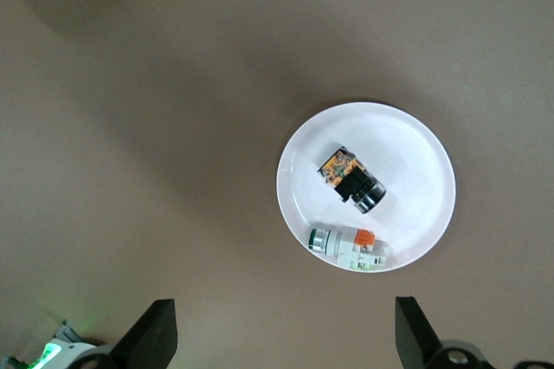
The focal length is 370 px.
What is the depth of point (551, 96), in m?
0.337
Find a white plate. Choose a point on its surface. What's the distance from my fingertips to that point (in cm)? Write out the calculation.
Where the fingertips would meet: pixel (285, 304), depth: about 16.4 cm
White plate: pixel (394, 145), depth: about 37.6 cm
Forward = object depth - fingertip depth = 37.6 - 16.4 = 21.2 cm
Right of the fingertips: about 9.6 cm
Down from the fingertips: about -8.3 cm
Straight-line distance = sqrt(forward^2 + right^2 + down^2) = sqrt(21.2^2 + 9.6^2 + (-8.3)^2) = 24.7 cm
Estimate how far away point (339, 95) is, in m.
0.382
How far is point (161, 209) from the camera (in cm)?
47.2
